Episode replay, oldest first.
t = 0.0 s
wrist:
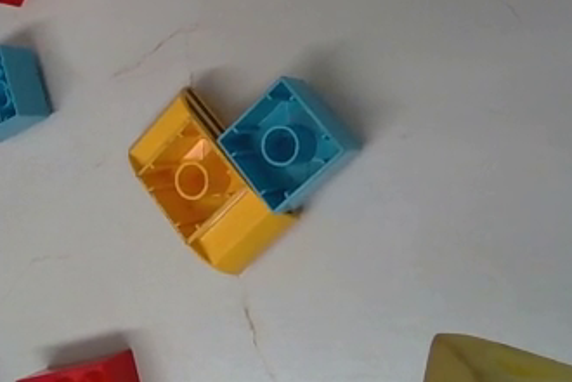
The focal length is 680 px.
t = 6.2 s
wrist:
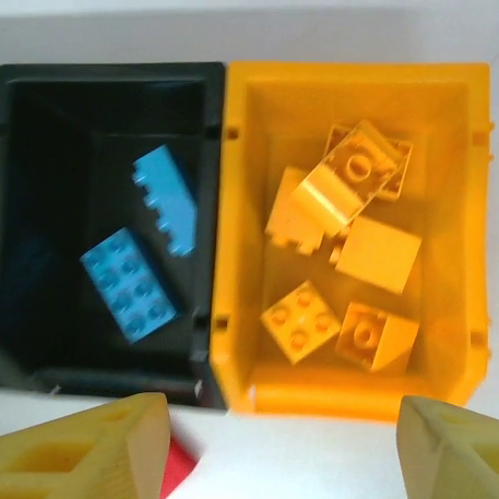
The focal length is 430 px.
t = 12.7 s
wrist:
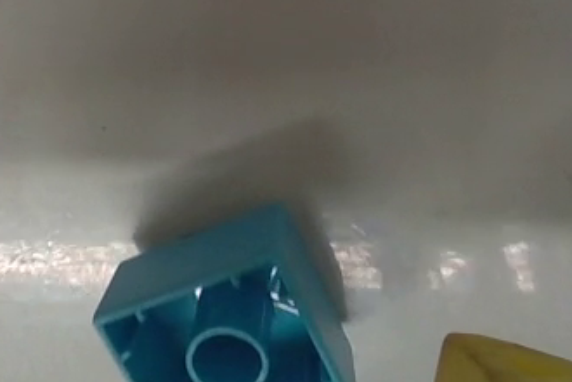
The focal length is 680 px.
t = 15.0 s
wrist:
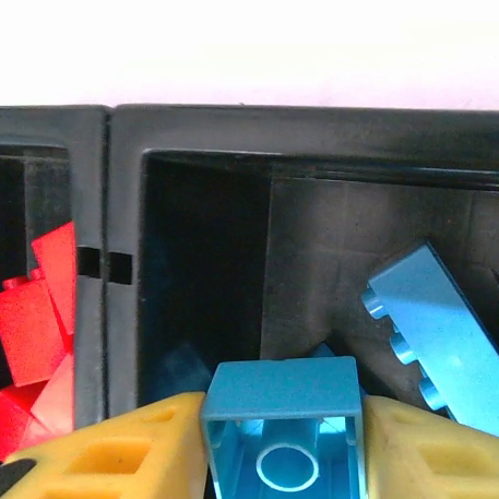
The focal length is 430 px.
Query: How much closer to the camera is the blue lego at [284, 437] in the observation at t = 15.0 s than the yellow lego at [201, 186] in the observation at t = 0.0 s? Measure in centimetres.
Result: 14.7cm
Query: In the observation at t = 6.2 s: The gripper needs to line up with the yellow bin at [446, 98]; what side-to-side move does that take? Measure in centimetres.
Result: 7.8cm right
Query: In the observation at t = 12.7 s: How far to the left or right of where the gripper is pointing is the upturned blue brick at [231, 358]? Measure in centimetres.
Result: 0.5cm right
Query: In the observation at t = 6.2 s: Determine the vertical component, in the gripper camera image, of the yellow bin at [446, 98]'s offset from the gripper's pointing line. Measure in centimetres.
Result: 5.0cm up
